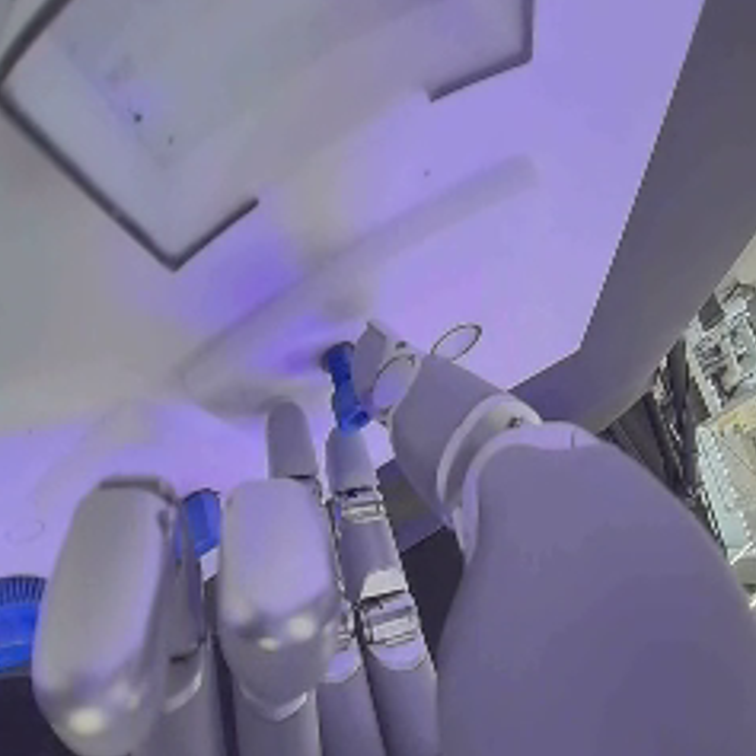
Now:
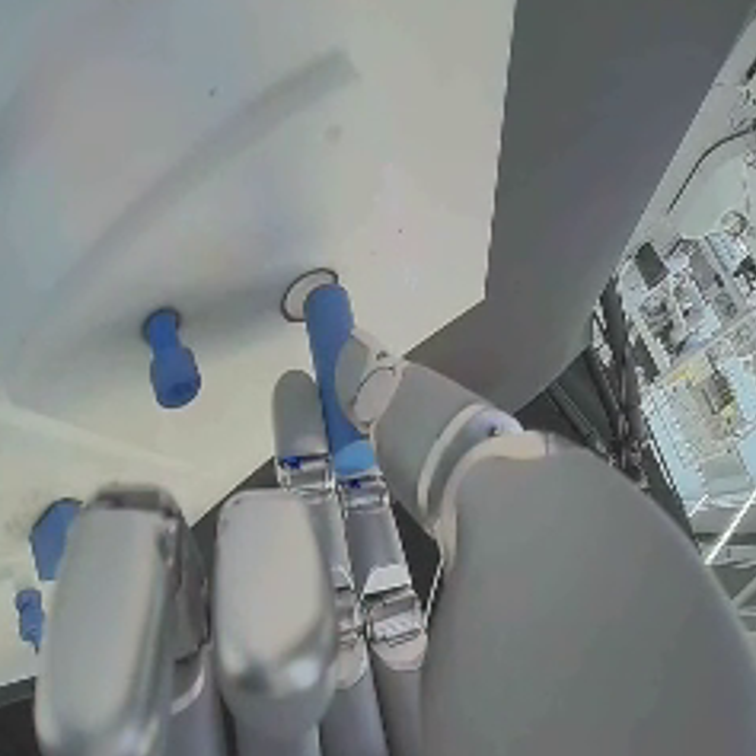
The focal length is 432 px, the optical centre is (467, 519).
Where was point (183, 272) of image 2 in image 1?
[361, 315]
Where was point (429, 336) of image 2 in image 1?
[524, 380]
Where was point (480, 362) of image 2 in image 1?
[555, 401]
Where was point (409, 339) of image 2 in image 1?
[509, 381]
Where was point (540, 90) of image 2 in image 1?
[661, 188]
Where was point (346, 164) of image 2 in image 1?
[506, 241]
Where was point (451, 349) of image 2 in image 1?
[536, 390]
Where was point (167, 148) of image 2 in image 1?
[379, 214]
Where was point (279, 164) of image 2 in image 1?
[458, 238]
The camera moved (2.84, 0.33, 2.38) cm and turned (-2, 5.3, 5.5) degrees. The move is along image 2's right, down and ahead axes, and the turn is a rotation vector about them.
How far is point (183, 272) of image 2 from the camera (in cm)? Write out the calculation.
Match in image 1: (361, 315)
Lens distortion: too large to triangulate
Estimated depth ≈ 9.5 cm
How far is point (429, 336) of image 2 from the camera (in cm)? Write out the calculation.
Match in image 1: (524, 380)
Lens distortion: too large to triangulate
Estimated depth ≈ 24.7 cm
